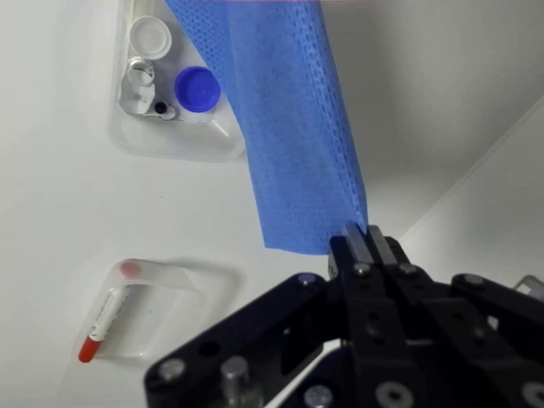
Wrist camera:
<question>How far off is the spot at pixel (x=117, y=25) from whoever took this picture, in inches? Digits only.</question>
<answer>13.0</answer>
<question>The spot at pixel (x=144, y=44) is how far from the camera, in inches? Digits only.</question>
<answer>13.4</answer>
<question>How far into the scene is the spot at pixel (x=79, y=182), counting from the camera, in inches? Digits only.</question>
<answer>15.1</answer>
<question>which is nearer, the spot at pixel (x=247, y=187) or the spot at pixel (x=514, y=104)</question>
<answer>spot at pixel (x=247, y=187)</answer>
